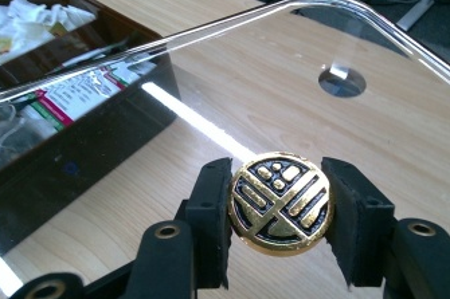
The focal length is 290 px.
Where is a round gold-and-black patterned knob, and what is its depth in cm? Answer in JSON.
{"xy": [280, 204], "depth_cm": 8.8}
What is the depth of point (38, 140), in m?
0.199
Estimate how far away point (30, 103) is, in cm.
23.6
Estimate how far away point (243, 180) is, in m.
0.092
